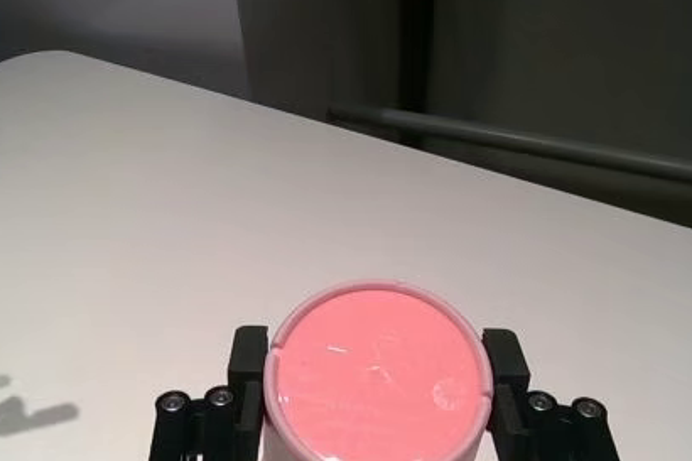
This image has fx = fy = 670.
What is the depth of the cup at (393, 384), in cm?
15.6
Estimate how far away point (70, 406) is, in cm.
33.3
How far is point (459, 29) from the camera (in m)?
0.905
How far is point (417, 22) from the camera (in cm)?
94.8
